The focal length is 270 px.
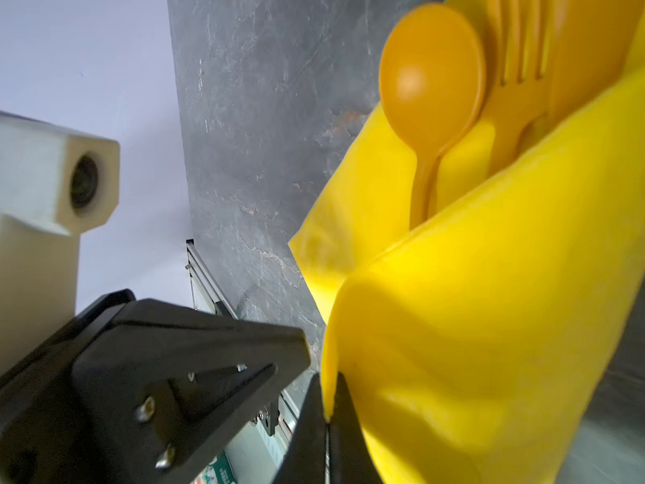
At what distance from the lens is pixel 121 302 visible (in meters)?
0.14

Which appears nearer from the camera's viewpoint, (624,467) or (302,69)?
(624,467)

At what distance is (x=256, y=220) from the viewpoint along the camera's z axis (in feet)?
0.89

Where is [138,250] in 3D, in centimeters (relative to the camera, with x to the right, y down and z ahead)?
(-38.0, 1.6, 56.6)

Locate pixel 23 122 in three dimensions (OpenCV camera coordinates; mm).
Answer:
(-85, -32, 77)

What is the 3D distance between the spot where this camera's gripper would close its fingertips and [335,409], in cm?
2.1

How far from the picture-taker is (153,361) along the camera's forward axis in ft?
0.32

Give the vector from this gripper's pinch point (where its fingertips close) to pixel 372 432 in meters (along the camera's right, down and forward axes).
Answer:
(0.017, 0.013, -0.002)

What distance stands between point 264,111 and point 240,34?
7.4 cm

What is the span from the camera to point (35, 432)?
0.08 m

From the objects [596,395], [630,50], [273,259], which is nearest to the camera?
[630,50]

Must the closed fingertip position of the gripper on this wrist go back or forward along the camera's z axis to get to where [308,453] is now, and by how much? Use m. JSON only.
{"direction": "back", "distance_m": 0.034}

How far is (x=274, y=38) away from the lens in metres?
0.19

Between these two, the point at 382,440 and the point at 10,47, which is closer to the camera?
the point at 382,440

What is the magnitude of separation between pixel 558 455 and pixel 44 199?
0.18 metres

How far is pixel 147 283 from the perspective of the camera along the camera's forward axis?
0.60 m

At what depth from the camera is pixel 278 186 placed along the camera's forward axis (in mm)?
221

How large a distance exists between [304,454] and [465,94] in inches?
4.20

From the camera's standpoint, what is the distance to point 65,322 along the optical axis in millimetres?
120

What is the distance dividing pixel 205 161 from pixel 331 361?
1.209 feet

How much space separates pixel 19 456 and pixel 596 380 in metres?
0.16

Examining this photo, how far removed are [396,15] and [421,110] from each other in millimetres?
46

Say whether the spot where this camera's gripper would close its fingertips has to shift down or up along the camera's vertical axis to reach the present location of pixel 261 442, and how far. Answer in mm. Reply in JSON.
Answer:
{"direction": "down", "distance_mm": 208}

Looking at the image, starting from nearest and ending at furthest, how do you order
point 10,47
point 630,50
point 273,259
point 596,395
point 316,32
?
point 630,50 < point 596,395 < point 316,32 < point 273,259 < point 10,47

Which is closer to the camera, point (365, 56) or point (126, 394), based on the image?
point (126, 394)

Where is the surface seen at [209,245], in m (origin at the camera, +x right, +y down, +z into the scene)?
(-0.186, 0.004, 0.450)

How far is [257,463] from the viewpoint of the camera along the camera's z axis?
1.380ft
